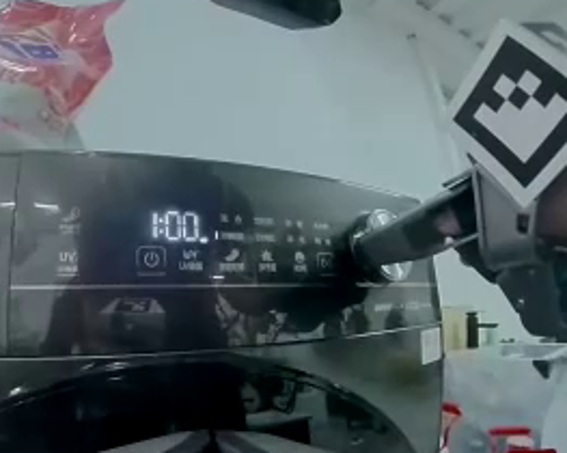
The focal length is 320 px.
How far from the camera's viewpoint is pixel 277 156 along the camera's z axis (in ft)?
4.21

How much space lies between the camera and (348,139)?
1.51 meters

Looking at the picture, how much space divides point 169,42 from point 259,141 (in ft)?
1.78

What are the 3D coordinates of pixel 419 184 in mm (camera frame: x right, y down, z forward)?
(708, -224, 1709)

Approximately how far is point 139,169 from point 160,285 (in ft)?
0.26

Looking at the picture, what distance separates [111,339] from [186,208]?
10.1 centimetres

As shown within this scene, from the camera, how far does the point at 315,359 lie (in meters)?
0.21

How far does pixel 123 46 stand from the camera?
1070 millimetres

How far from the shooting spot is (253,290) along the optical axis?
0.22 metres

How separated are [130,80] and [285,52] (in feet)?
2.41

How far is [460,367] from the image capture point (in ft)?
4.62

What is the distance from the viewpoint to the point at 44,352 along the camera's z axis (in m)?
0.12

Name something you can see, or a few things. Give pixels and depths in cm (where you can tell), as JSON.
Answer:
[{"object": "white plastic bag", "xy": [501, 436]}, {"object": "washing machine", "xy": [100, 350], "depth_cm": 13.6}, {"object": "red-and-white bag", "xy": [29, 63], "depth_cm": 23.5}]

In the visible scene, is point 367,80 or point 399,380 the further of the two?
point 367,80

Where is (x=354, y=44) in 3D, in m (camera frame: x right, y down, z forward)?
(0.418, -1.001, 1.742)

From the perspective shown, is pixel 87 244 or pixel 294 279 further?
pixel 294 279

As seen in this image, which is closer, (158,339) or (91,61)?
(158,339)

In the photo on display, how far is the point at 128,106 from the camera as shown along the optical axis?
1.03 metres
